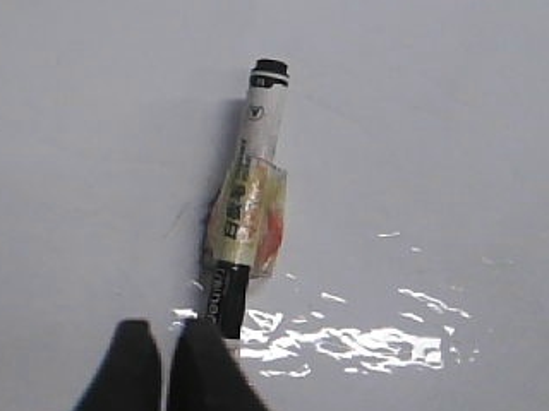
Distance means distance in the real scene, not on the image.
(1) Calculate the distance from the spot at pixel (429, 194) to the spot at pixel (66, 391).
Solution: Roughly 166 millimeters in a straight line.
(2) What's the distance to the spot at pixel (542, 406) from the camera position?
Solution: 361 millimeters.
(3) Depth reading at the spot at pixel (486, 96)?
Solution: I'd estimate 368 millimeters.
(4) How far is the spot at pixel (354, 298) located from the spot at pixel (86, 67)?
Solution: I'd say 144 millimeters.
(5) What's the range from the camera to the spot at pixel (66, 391)?
Solution: About 327 millimeters from the camera.
(6) What's the distance to the spot at pixel (354, 298) from the camera position?
Solution: Its depth is about 351 millimeters.
(7) Find the distance between the spot at pixel (541, 297) and the camera.
Solution: Maybe 365 millimeters.
(8) Distance from the spot at pixel (486, 96) to the spot at pixel (542, 406)?
Solution: Around 126 millimeters.
